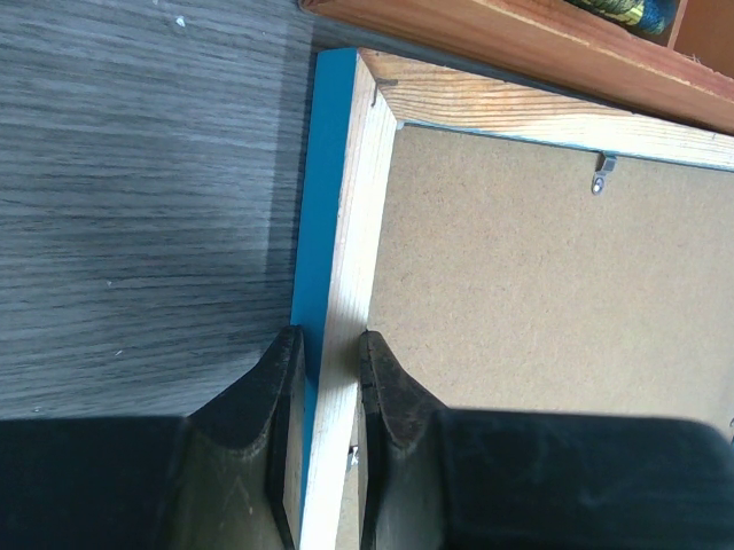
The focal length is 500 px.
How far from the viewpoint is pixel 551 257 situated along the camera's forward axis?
0.670 ft

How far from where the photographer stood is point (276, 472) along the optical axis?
7.0 centimetres

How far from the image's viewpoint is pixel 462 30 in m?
0.119

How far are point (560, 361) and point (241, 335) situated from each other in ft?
0.513

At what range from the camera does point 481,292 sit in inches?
7.33

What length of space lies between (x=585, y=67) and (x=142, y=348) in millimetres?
142

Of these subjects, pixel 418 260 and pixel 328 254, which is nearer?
pixel 328 254

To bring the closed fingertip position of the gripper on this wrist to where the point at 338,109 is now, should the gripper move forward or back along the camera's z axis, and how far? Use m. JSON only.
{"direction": "back", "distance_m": 0.024}

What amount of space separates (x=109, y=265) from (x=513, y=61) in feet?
0.405

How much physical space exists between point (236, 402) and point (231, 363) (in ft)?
0.191

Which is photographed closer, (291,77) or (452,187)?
(291,77)

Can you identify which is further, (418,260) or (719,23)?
(719,23)

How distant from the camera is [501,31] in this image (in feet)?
0.381

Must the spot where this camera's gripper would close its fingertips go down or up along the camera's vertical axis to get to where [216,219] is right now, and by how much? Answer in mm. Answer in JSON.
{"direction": "up", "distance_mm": 33}

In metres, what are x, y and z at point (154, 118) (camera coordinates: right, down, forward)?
(-0.049, -0.036, 0.111)

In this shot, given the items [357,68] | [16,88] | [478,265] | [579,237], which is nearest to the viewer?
[16,88]

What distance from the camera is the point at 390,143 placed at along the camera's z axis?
13.4cm

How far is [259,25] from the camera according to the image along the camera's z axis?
0.118 m

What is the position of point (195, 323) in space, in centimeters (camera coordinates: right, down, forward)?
(-4.6, 1.3, 13.1)

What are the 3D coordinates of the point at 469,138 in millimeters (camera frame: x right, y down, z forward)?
(32, -43, 159)

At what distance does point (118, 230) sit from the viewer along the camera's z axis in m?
0.113

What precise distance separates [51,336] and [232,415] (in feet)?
0.203

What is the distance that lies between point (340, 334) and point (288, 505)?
61 millimetres

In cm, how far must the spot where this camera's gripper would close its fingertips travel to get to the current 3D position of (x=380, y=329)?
2.1

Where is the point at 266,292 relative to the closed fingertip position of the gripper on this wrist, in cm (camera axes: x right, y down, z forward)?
(-1.7, -1.4, -0.8)

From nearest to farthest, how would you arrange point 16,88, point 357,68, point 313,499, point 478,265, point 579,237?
point 16,88 → point 357,68 → point 313,499 → point 478,265 → point 579,237

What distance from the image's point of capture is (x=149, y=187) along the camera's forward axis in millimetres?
114
